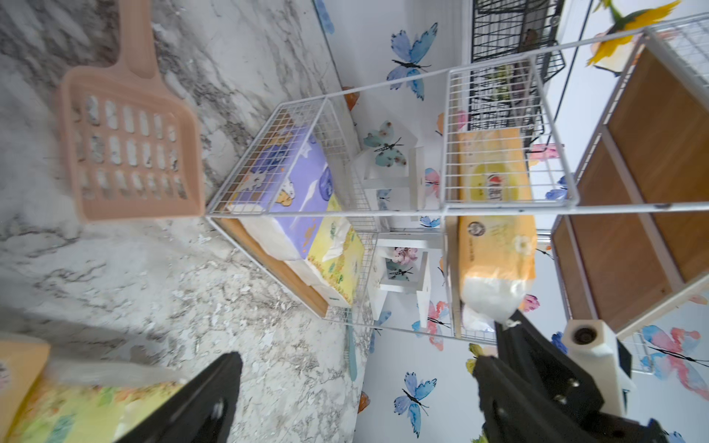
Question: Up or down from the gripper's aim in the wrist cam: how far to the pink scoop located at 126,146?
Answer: 5.2cm up

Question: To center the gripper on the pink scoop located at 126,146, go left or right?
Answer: left

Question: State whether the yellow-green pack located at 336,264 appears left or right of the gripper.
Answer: left

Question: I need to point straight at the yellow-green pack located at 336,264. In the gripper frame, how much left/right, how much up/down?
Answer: 3.3cm left, then 14.7cm down

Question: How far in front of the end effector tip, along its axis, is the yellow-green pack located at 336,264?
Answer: 27.1cm

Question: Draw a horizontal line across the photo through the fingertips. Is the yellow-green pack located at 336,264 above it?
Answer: yes

